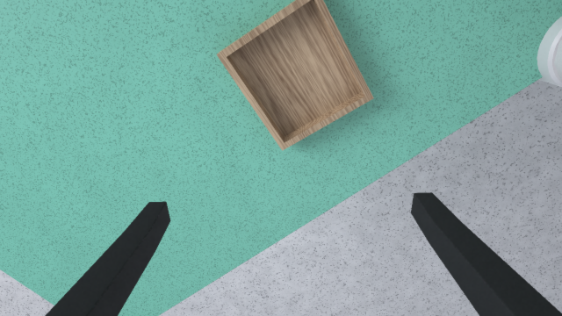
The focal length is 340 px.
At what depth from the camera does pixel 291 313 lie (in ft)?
5.62

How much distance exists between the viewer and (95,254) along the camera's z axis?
51.4cm

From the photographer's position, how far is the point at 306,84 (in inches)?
15.78

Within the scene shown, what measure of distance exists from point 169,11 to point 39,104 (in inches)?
7.91

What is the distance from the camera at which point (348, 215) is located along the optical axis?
1.46m

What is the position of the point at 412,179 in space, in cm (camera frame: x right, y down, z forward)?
(53.7, 8.8, 138.1)

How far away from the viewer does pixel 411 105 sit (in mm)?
417

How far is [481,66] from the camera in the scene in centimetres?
39.6

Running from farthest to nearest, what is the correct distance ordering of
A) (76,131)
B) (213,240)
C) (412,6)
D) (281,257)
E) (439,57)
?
(281,257), (213,240), (76,131), (439,57), (412,6)

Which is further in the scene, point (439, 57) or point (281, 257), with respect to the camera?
point (281, 257)

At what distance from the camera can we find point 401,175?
1372mm

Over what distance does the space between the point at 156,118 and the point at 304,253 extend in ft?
4.11

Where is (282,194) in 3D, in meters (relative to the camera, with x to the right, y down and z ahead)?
(0.002, 0.051, 0.470)

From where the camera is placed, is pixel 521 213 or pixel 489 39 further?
pixel 521 213

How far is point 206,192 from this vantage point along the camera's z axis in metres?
0.47

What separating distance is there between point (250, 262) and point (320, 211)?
1.17 m

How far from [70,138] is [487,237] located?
1658mm

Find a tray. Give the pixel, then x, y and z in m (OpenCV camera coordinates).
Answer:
[296,71], at (0.018, -0.101, 0.394)
